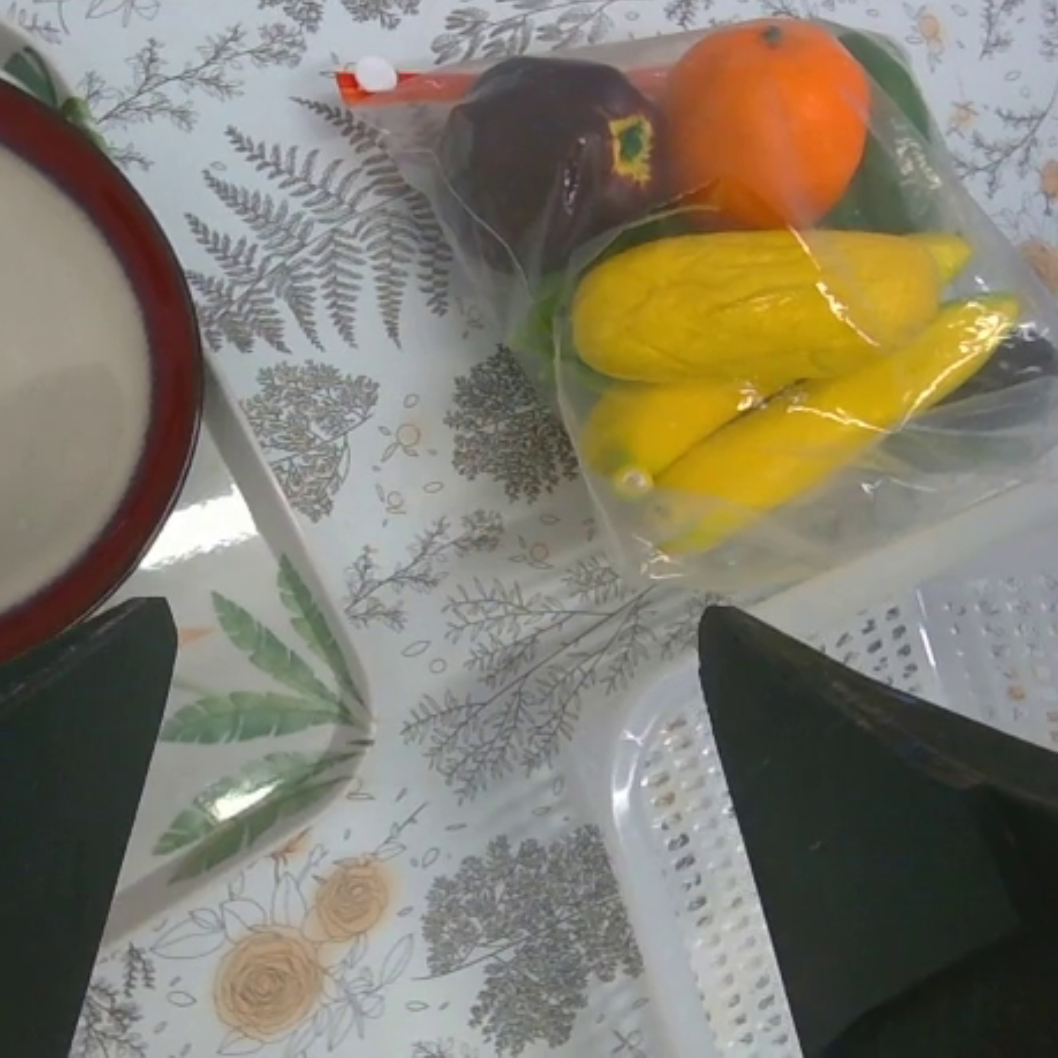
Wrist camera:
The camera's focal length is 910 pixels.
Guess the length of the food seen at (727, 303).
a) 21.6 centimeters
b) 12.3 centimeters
b
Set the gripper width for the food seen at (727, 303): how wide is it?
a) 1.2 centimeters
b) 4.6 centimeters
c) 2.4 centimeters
b
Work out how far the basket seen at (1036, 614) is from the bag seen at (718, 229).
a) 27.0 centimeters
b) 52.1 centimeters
a
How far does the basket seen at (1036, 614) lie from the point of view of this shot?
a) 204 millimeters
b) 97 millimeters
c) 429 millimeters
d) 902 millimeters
c
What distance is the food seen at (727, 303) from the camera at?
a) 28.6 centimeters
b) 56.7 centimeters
a
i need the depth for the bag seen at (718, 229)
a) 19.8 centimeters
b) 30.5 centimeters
b
